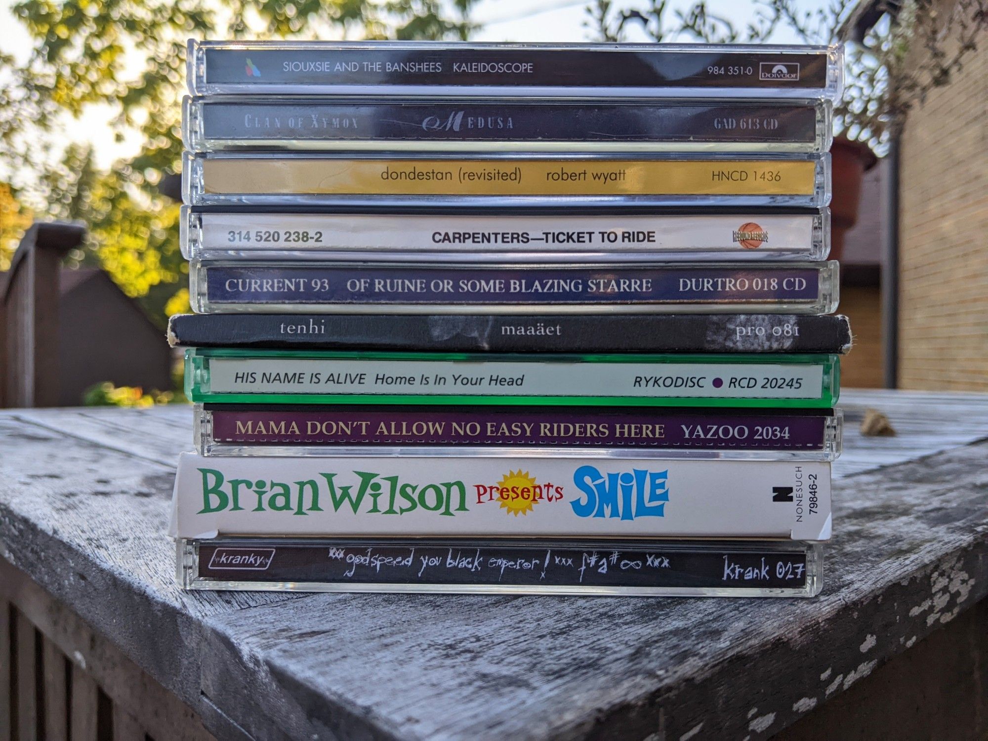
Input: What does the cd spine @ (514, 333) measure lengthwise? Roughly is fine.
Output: 13 cm, roughly.
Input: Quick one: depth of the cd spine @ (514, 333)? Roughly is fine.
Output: It's roughly 16 cm from the lens.
